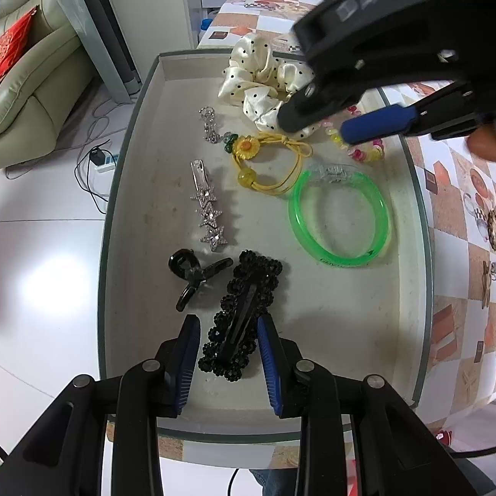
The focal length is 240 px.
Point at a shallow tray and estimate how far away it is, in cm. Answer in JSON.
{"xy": [363, 321], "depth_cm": 14.4}
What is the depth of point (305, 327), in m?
0.144
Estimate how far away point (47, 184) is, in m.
0.775
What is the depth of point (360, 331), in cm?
14.3
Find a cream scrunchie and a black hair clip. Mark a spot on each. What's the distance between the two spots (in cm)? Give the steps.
Cream scrunchie: at (255, 74), depth ~ 14.9 cm
Black hair clip: at (248, 297), depth ~ 13.9 cm
Difference across the image ~ 17.5 cm
Depth difference = 14.9 - 13.9 = 1.0 cm
Distance = sqrt(difference across the image**2 + depth difference**2) = sqrt(17.5**2 + 1.0**2) = 17.5 cm
